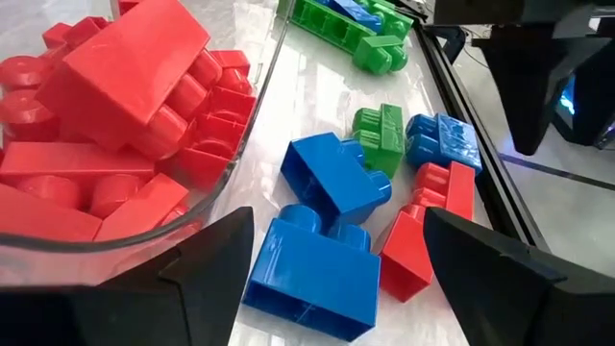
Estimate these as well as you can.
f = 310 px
**Question:** Should a hand pushing the red block seen at 406,254 toward the gripper rest on its right side, camera's view? Return JSON.
**Answer:** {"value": "yes"}

**Question:** If paint floods the photo upward from the bottom, does the red block seen at 406,254 stay clear of it longer than the small green block seen at 379,135? Return JSON.
**Answer:** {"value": "no"}

